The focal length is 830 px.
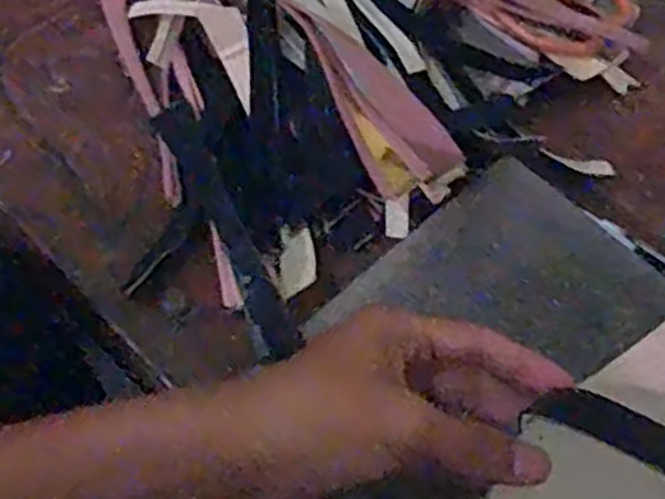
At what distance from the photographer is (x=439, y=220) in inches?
18.05

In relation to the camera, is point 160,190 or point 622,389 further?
point 160,190

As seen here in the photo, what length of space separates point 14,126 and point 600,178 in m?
0.349

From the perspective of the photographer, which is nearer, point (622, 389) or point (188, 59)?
point (622, 389)

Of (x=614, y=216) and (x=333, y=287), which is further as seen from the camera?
(x=614, y=216)

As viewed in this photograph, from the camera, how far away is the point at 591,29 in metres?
0.523

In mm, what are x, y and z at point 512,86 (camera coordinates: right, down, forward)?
(111, -101, 502)

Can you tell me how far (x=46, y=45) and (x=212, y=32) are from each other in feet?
0.392

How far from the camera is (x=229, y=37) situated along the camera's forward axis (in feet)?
1.541

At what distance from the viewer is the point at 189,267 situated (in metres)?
0.446

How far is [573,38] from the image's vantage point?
0.520m

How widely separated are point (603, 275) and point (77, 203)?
0.969 ft

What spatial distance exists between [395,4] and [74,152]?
211 mm

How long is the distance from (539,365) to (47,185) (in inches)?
11.25

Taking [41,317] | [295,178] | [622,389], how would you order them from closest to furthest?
[622,389] < [41,317] < [295,178]

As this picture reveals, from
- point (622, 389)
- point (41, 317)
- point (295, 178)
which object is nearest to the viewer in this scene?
point (622, 389)

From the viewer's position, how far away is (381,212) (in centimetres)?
45.6

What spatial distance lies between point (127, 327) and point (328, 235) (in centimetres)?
11.5

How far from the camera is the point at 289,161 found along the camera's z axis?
1.528 feet

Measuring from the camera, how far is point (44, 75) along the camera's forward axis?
1.675 ft

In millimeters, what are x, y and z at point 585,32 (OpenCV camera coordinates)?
(164, -141, 522)

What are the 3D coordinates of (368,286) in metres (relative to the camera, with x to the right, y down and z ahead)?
(0.019, 0.019, 0.436)

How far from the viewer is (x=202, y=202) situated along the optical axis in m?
0.463
